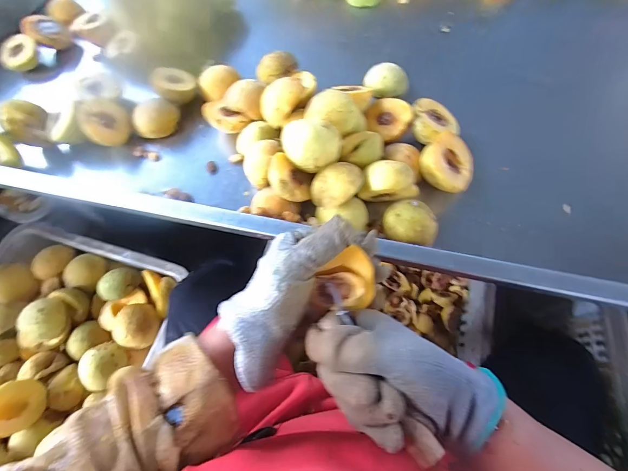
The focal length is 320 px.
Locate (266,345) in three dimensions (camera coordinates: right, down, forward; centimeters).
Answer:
(-3.5, 8.1, 23.6)

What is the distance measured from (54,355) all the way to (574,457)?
65.2cm

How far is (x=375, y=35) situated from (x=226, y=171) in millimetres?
372

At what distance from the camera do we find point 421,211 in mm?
388

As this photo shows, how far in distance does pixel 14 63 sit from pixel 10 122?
8.64 inches

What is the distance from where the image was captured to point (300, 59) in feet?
1.792

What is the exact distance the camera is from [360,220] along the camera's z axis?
401 mm

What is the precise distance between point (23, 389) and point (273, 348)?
1.496 ft

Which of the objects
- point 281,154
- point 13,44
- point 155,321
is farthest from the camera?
point 13,44

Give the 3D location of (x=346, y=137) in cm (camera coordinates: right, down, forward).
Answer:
(4.0, -12.0, 39.6)

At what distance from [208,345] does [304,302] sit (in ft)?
0.265

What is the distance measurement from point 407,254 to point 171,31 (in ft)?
1.854

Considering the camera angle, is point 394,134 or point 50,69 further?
point 50,69

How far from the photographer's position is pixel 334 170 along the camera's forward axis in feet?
1.226

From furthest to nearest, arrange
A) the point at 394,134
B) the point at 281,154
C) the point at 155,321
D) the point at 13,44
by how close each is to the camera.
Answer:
the point at 13,44 → the point at 155,321 → the point at 394,134 → the point at 281,154

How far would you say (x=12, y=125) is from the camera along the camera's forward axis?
0.441 m

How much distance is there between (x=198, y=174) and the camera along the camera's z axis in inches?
18.14

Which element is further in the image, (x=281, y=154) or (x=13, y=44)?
(x=13, y=44)

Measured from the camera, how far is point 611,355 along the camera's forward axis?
47.0 cm

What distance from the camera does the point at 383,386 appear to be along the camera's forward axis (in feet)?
0.696

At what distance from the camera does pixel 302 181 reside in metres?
0.403

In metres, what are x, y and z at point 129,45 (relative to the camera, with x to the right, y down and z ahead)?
(-0.323, -0.333, 0.564)

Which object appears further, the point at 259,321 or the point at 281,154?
the point at 281,154
